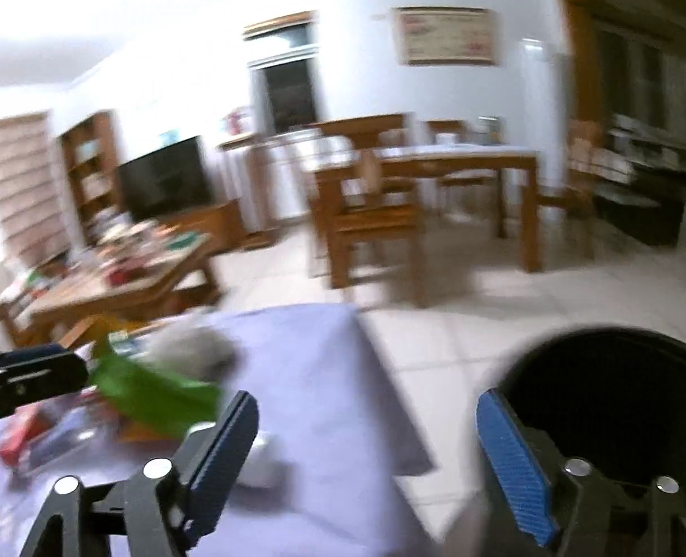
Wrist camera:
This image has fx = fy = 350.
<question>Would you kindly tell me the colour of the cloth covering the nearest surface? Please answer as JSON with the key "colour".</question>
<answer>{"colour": "lavender"}</answer>
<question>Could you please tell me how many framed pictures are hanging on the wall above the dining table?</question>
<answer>One framed picture</answer>
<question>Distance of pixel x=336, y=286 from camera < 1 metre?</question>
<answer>No.</answer>
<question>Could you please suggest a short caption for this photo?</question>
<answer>Robot grippers in a home dining area</answer>
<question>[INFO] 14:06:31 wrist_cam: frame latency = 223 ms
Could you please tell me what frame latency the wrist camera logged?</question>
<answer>The wrist camera logged a frame latency of 223 ms.</answer>
